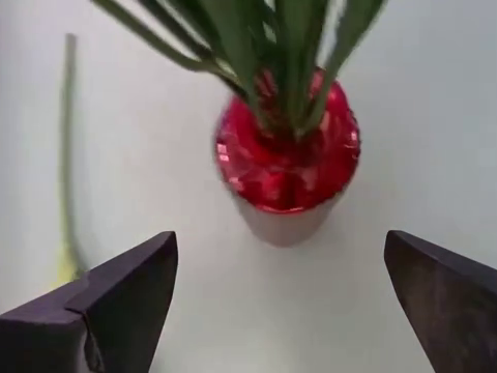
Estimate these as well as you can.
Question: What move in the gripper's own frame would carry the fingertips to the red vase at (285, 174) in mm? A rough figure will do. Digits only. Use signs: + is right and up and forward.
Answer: [+0, +25, +0]

